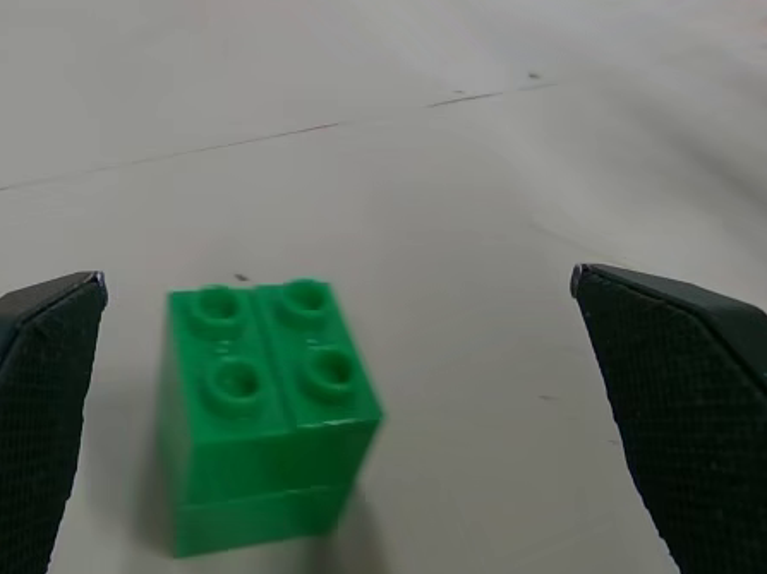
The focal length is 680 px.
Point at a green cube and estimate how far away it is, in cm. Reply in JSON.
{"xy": [268, 408], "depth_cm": 11.5}
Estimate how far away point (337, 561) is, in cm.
13.6
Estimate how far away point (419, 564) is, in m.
0.137
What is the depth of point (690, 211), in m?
0.260
